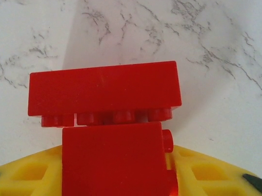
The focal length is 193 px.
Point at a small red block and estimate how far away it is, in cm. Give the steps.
Location: (115, 162)
Opposite edges: (62, 159), (165, 159)
Size in pixels = 165 - 62 = 103 px
True size ≈ 3.9 cm
Distance from the camera = focal length * true size / size in pixels = 193 * 3.9 / 103 = 7.3 cm
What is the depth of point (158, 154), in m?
0.071
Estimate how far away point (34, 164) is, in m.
0.071
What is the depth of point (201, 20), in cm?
11.7
